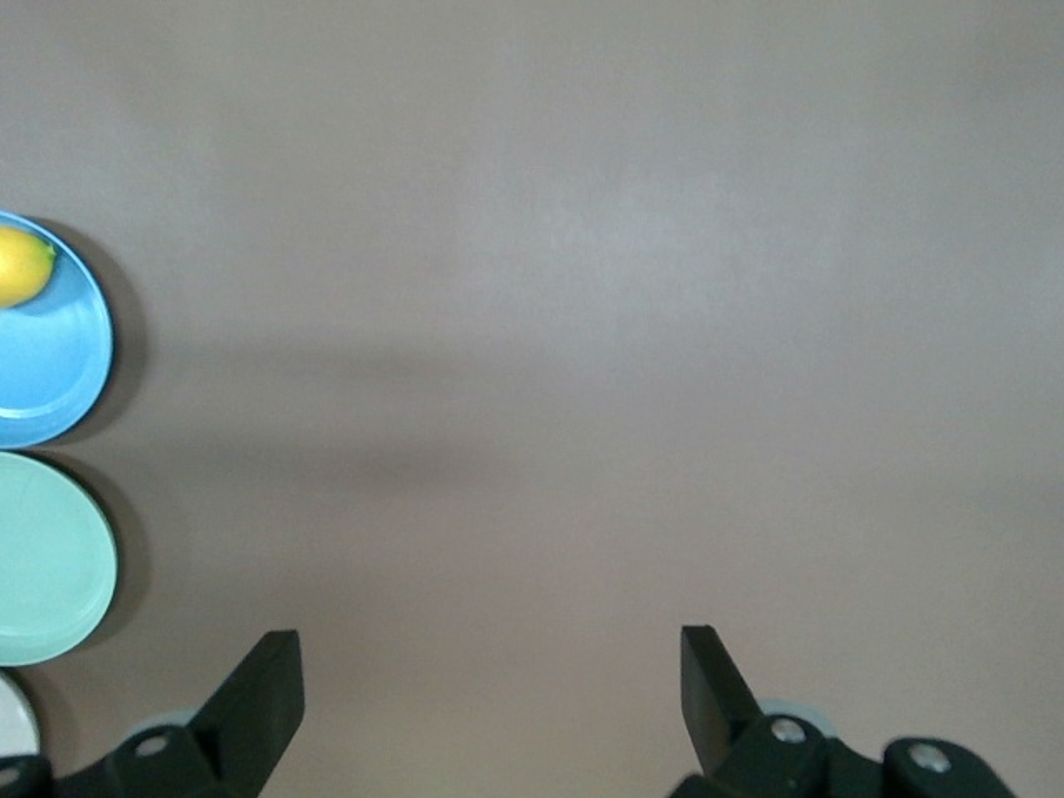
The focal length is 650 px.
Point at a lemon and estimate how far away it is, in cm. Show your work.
Position in the image: (19, 268)
Opposite edges: (28, 231), (28, 301)
Size in the image = 301 − 231 = 70 px
True size ≈ 5.6 cm
Depth = focal length × true size ÷ size in the image = 650 × 5.6 ÷ 70 = 52.0 cm
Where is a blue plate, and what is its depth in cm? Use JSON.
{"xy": [65, 363], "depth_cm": 55.3}
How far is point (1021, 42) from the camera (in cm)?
53.4
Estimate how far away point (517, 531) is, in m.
0.594
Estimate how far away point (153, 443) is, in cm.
57.3
